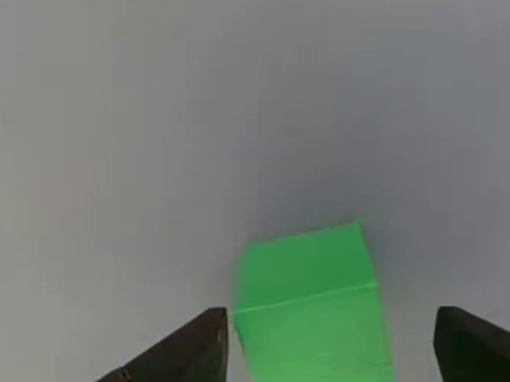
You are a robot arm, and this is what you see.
### How far does the loose green block at x=313, y=319 sit to either side of the jaws? A rough figure will do. Don't use digits.
left: five millimetres

### please estimate depth for the loose green block at x=313, y=319
A rough figure will do. Don't use digits.
one hundred two millimetres

### Determine the vertical component, in the gripper camera image, of the loose green block at x=313, y=319's offset from the gripper's pointing line. A rough figure will do. Don't use digits.
up: five millimetres

